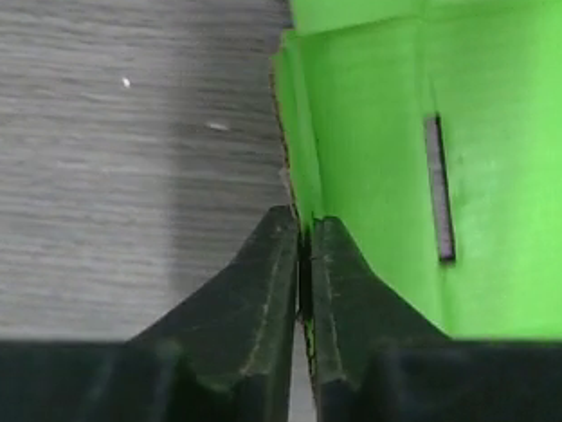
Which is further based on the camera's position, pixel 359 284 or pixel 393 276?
pixel 393 276

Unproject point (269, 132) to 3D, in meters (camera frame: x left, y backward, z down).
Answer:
(0.003, -0.157, -0.018)

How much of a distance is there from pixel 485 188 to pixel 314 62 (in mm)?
47

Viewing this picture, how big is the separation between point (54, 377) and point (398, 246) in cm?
12.8

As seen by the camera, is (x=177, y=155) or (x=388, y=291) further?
(x=177, y=155)

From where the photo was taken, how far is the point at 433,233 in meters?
0.158

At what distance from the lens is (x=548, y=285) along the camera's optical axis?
160 mm

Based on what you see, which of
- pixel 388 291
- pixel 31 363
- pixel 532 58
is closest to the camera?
pixel 31 363

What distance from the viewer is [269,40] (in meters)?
0.151

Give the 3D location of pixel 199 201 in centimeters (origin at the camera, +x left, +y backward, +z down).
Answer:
(1.8, -16.1, -0.2)

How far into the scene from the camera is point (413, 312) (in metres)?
0.093

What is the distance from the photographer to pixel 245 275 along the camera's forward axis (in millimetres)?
108

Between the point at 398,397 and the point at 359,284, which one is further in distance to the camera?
the point at 359,284

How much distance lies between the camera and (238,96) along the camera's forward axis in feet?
0.507

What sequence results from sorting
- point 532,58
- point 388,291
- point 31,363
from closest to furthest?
point 31,363
point 388,291
point 532,58

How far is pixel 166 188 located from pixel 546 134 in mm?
85

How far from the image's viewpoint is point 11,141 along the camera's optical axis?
0.158 metres

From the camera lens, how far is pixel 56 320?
0.170 metres

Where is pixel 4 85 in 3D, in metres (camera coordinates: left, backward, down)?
(0.060, -0.155, -0.028)

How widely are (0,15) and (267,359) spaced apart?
107 mm

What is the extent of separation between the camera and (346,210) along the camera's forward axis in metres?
0.156

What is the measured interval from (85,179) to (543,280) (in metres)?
0.106
